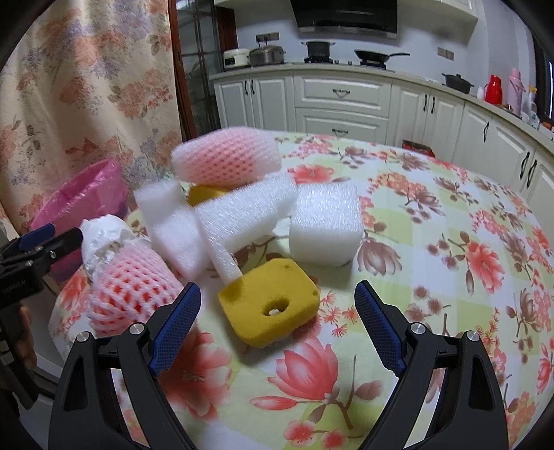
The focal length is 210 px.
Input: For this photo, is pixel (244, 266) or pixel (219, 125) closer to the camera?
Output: pixel (244, 266)
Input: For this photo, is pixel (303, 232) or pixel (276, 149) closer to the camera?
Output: pixel (303, 232)
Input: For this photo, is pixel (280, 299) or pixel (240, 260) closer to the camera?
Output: pixel (280, 299)
